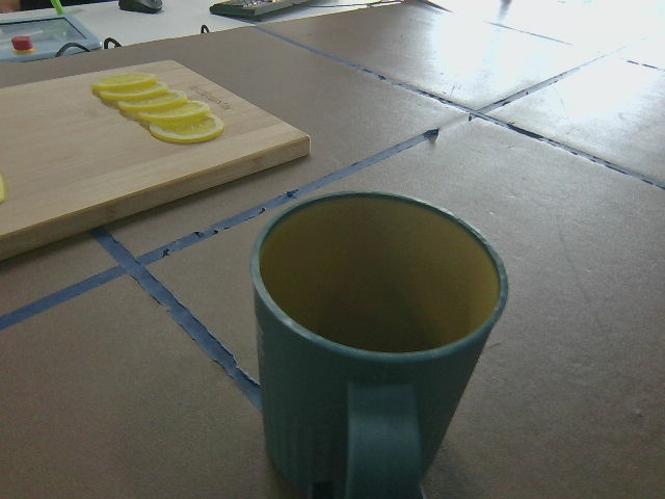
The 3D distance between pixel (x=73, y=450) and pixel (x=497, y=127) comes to 46 cm.
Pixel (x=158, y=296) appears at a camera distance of 27 cm.
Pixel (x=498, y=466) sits 21 cm from the camera.
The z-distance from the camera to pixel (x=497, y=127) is 50 cm.
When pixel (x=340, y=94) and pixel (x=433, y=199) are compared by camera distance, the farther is pixel (x=340, y=94).
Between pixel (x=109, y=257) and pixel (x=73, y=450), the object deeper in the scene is pixel (x=109, y=257).
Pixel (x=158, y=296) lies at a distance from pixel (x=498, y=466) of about 19 cm.
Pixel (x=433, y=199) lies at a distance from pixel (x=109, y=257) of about 23 cm.
